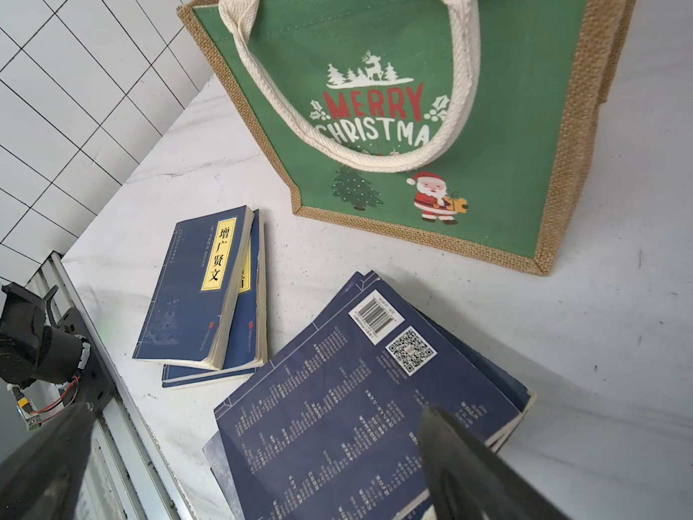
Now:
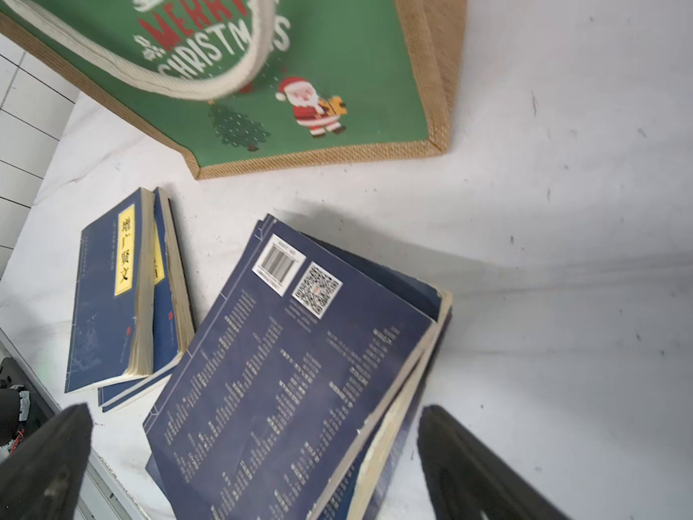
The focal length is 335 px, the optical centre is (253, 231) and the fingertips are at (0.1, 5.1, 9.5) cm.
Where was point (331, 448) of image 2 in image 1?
[402, 488]
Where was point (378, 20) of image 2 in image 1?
[531, 162]
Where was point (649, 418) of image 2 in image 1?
out of view
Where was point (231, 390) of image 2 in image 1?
[310, 408]
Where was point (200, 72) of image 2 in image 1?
[350, 141]
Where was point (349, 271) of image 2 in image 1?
[446, 346]
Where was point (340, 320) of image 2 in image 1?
[429, 384]
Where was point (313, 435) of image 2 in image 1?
[385, 471]
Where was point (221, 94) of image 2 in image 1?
[375, 171]
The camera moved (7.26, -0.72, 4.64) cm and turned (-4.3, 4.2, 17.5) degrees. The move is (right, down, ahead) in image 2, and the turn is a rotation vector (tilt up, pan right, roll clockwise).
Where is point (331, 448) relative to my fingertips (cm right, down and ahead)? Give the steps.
Same point in image 1: (402, 488)
Lens distortion: small
With the camera's turn undone = (402, 488) rotated by (4.3, -4.2, -17.5) degrees = (428, 395)
Parallax in x = 428 - 331 = 97 px
Pixels from centre = 428 - 253 = 175 px
Depth = (focal length × move right - pixels from centre × move ahead) / parallax = (335 × 7.26 - 175 × 4.64) / 97 = (2432.1 - 812) / 97 = 1620.1 / 97 = 16.7 cm
Right of the camera ≈ 3.9 cm
Down from the camera ≈ 10.1 cm
Offset = (right, down, depth) - fingertips = (3.9, 10.1, 16.7) - (0.1, 5.1, 9.5) = (3.8, 5.0, 7.2) cm
Between the fingers? no
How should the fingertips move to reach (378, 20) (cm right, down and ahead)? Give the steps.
Same point in image 1: (531, 162)
Lens distortion: small
With the camera's turn undone = (531, 162) rotated by (4.3, -4.2, -17.5) degrees = (463, 65)
Parallax in x = 463 - 378 = 85 px
Pixels from centre = 463 - 253 = 210 px
Depth = (focal length × move right - pixels from centre × move ahead) / parallax = (335 × 7.26 - 210 × 4.64) / 85 = (2432.1 - 974.4) / 85 = 1457.7 / 85 = 17.1 cm
Right of the camera ≈ 6.4 cm
Down from the camera ≈ -10.0 cm
Offset = (right, down, depth) - fingertips = (6.4, -10.0, 17.1) - (0.1, 5.1, 9.5) = (6.3, -15.1, 7.6) cm
Between the fingers? no
